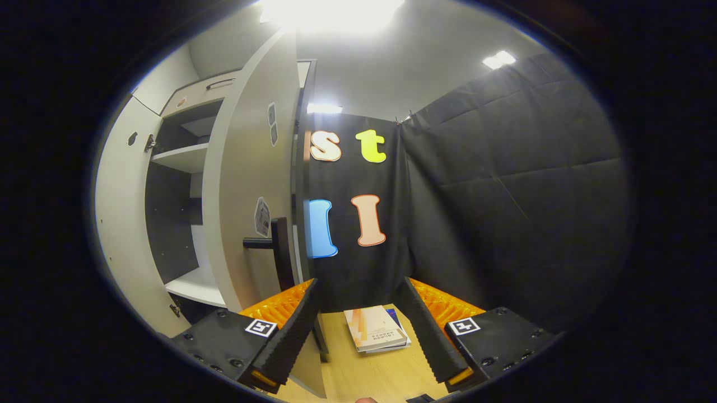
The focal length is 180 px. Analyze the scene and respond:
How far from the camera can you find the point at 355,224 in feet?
2.93

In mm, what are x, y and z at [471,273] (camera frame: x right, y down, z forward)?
(505, 343, 624)

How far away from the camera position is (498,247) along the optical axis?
1.726ft

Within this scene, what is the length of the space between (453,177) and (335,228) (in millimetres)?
629

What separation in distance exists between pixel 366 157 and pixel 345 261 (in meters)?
0.66

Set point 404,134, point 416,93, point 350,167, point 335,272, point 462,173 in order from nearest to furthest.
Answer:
point 462,173
point 335,272
point 350,167
point 404,134
point 416,93

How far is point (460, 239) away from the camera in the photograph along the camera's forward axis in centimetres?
70.8

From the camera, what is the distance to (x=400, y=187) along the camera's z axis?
1.05 metres

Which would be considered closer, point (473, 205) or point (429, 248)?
point (473, 205)

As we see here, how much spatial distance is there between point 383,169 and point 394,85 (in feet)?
4.45

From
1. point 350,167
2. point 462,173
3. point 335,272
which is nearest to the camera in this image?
point 462,173

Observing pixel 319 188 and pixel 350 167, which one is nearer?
pixel 319 188

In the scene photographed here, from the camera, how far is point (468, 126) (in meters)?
0.63

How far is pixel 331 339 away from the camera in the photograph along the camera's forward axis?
20.56 inches

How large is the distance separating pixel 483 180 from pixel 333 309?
984 millimetres

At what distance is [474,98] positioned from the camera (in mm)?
548

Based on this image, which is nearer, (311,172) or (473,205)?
(473,205)

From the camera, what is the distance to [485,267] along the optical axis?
1.856 ft

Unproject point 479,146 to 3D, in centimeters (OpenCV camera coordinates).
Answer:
(51.5, -28.6, 59.0)

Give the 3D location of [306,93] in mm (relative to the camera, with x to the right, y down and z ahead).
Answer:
(-119, -290, 317)

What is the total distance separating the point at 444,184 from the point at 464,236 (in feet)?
0.99

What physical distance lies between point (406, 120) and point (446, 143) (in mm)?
437

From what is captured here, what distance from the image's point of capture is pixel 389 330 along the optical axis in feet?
1.57
